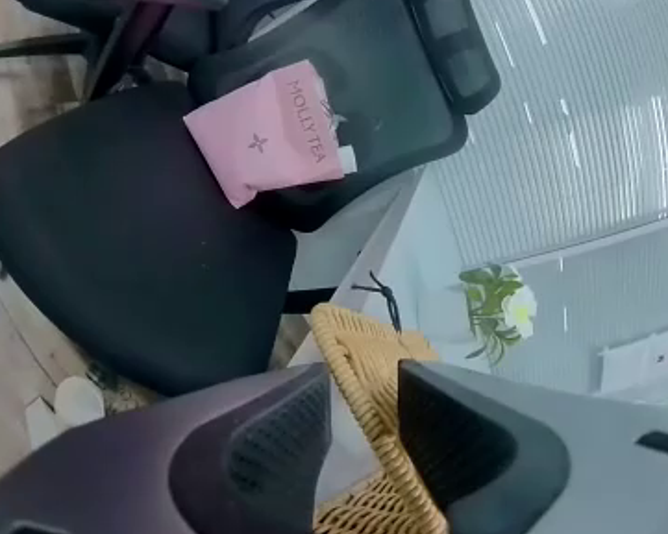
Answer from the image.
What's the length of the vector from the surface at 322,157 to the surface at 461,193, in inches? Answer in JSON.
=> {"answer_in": 20}
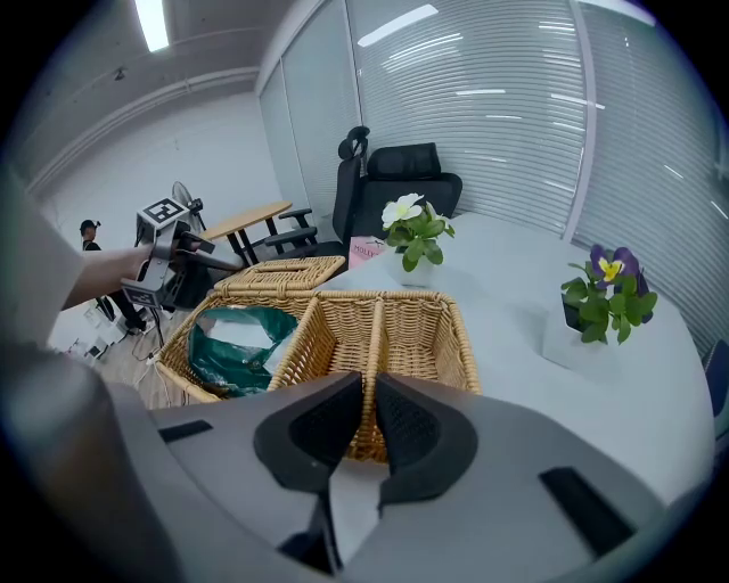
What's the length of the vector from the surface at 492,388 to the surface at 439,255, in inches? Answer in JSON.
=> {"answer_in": 7}
